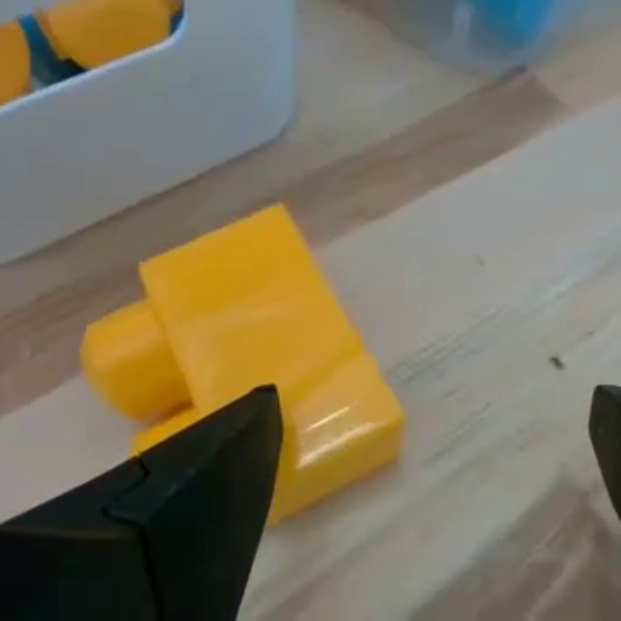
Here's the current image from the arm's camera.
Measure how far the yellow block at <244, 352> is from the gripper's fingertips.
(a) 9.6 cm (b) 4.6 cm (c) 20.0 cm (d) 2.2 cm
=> b
